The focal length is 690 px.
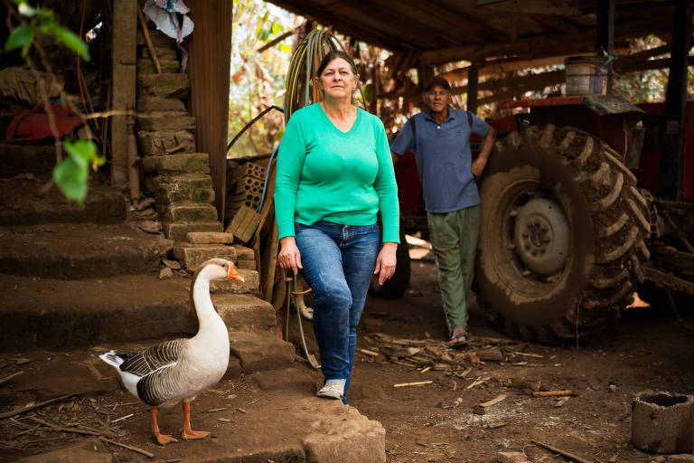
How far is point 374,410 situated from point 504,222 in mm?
2238

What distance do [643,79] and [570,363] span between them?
845 cm

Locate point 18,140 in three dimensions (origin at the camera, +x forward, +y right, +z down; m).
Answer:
(5.26, -2.49, -0.69)

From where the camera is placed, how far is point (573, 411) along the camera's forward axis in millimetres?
4023

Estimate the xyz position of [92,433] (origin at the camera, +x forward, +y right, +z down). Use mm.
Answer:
(2830, -1038, 824)

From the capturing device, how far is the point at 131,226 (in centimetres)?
489

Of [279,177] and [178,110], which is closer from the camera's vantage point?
[279,177]

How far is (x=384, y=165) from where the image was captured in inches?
139

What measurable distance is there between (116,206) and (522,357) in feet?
10.3

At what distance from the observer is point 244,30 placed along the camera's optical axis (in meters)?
13.9

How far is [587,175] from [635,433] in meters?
2.01

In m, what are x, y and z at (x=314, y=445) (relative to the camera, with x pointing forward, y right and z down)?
(2.79, -0.13, 0.86)

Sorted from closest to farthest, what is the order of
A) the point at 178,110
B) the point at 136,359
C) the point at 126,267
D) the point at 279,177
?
the point at 136,359, the point at 279,177, the point at 126,267, the point at 178,110

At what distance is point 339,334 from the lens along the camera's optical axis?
3314 mm

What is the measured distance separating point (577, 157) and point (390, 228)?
2022 mm

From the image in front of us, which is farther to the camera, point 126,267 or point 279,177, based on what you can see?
point 126,267

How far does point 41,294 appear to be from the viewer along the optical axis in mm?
3795

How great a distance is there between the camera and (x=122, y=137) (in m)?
5.17

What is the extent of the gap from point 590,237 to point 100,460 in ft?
11.5

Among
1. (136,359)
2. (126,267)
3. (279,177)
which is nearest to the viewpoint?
(136,359)

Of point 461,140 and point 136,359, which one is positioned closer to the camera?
point 136,359

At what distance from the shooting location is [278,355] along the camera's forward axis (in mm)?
3725

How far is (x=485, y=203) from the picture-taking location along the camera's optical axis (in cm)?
567
